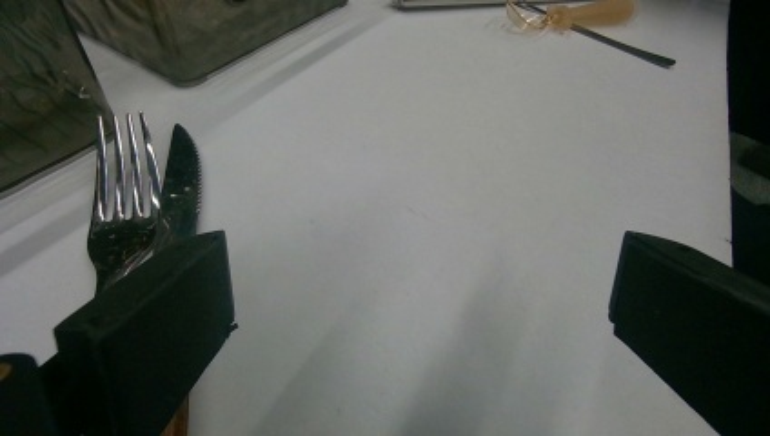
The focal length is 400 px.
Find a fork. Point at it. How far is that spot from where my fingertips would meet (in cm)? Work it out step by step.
Where the fingertips would meet: pixel (418, 244), depth ≈ 11.4 cm
Fork: pixel (124, 218), depth ≈ 14.8 cm
Forward = object depth - fingertip depth = 14.8 - 11.4 = 3.4 cm
Right of the fingertips ≈ -10.8 cm
Down from the fingertips ≈ -0.7 cm
Straight-line distance = sqrt(forward^2 + right^2 + down^2) = sqrt(3.4^2 + (-10.8)^2 + (-0.7)^2) = 11.3 cm
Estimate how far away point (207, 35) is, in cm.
19.5
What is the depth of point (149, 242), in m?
0.143
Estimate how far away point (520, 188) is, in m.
0.191
